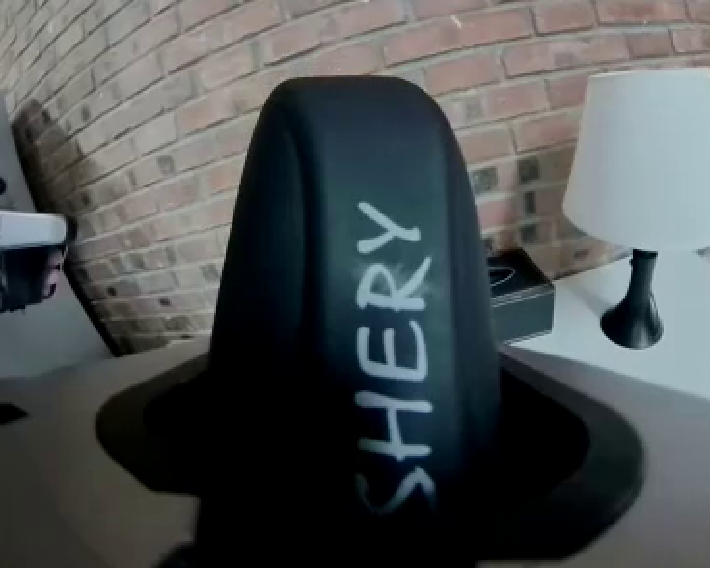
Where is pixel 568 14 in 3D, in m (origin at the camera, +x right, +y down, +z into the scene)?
(0.338, -0.390, 0.255)

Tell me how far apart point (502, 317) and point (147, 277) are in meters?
0.751

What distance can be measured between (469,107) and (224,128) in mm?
410

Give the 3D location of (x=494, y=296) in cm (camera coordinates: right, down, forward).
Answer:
(19.9, 2.5, 40.1)

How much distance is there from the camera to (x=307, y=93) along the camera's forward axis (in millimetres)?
75

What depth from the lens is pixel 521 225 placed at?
1.511 ft

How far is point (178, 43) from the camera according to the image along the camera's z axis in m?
0.345

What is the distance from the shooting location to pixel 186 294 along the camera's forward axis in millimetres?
643

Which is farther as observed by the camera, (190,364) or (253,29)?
(253,29)

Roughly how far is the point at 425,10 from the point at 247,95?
12.31 inches

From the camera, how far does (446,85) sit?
0.351 m

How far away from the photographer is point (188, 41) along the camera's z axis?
0.342m

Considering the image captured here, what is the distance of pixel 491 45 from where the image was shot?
0.307m

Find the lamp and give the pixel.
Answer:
(653, 167)

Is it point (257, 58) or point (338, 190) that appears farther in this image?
point (257, 58)

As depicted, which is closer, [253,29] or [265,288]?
[265,288]

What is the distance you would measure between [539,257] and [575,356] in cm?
19.7

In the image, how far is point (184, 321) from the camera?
695 mm
